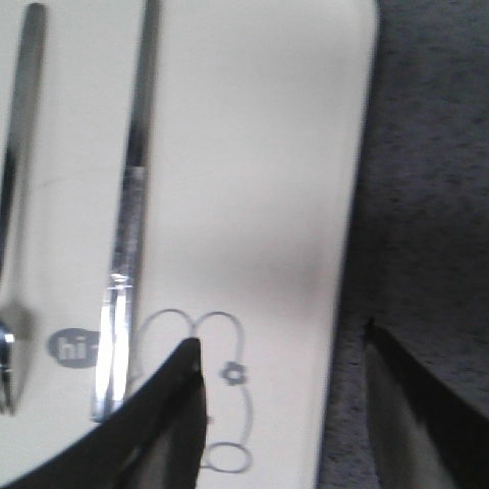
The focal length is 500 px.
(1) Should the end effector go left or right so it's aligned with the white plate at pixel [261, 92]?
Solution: left
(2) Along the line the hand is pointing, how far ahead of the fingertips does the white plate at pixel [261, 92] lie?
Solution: approximately 5.3 in
